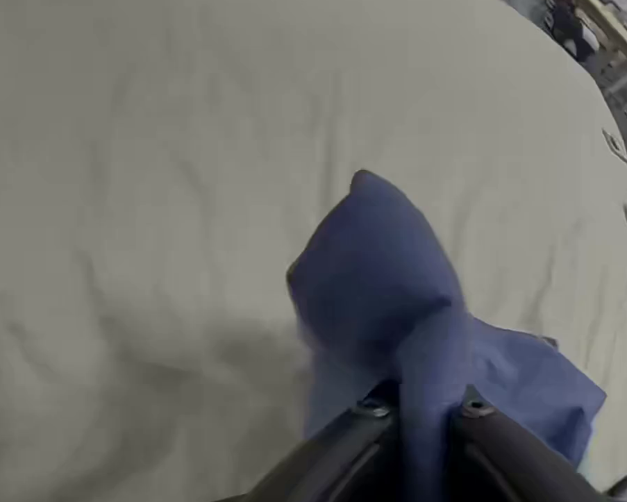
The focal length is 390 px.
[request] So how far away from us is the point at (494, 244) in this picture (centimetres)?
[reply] About 40.4 centimetres.
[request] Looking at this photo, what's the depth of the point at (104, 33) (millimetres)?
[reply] 282 millimetres or so.
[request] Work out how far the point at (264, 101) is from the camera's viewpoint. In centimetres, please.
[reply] 33.9 centimetres.
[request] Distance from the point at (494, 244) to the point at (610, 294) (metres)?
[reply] Roughly 0.272 metres in a straight line.
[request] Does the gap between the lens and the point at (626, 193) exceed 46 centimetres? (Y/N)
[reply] Y
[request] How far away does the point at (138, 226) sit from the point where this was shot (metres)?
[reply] I'd estimate 0.252 metres.
